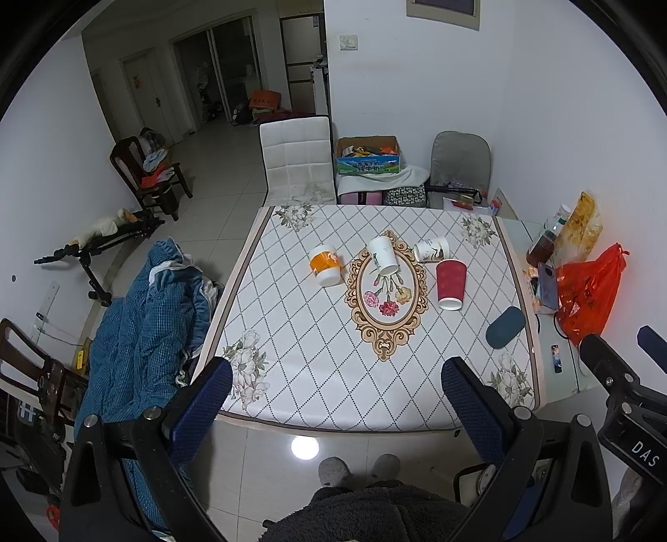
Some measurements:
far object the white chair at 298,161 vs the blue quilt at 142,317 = white chair
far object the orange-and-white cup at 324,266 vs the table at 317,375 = orange-and-white cup
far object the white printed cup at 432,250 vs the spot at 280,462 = spot at 280,462
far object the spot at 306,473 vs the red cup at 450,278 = spot at 306,473
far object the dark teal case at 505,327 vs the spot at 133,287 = spot at 133,287
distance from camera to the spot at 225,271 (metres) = 1.713
